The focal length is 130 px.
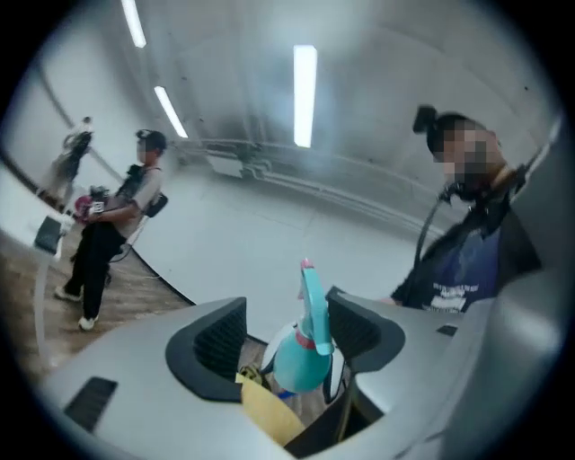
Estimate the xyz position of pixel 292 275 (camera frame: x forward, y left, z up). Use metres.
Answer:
(2.519, -0.100, -0.930)

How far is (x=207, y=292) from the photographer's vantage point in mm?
2402

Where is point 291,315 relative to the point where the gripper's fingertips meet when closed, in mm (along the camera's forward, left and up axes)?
(2122, -71, -1579)

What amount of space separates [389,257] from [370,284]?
0.77m

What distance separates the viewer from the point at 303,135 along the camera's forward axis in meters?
1.74

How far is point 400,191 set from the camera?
2753mm

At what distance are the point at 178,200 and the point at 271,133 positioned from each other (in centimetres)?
326.6

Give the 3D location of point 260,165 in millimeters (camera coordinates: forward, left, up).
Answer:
(2823, 600, 1362)

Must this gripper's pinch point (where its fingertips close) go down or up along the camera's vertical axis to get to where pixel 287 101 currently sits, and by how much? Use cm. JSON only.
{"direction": "up", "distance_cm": 235.6}

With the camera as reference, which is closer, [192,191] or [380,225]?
[380,225]

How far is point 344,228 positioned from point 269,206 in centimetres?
179.1

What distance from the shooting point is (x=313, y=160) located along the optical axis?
3019mm

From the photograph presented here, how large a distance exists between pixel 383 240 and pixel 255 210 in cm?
302.1

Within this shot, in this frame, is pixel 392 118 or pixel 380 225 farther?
pixel 380 225

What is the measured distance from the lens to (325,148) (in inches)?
106.99

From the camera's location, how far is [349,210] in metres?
3.02

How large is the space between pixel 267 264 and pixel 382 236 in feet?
8.62

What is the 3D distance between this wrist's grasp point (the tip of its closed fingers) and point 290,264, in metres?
2.58

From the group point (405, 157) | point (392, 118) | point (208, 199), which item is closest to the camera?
point (392, 118)

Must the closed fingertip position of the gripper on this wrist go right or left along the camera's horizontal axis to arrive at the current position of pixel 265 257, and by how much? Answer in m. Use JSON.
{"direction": "left", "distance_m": 0.445}

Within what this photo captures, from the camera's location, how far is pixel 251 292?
241.0 cm

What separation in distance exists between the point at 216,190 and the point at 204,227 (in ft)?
3.63

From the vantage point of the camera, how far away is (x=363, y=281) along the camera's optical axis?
2.40 meters

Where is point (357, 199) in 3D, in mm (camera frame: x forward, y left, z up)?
(2535, -1411, 570)

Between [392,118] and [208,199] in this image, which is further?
[208,199]

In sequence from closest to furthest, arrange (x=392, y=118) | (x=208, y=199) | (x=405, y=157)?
1. (x=392, y=118)
2. (x=405, y=157)
3. (x=208, y=199)

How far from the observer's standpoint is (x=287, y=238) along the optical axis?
2814 mm
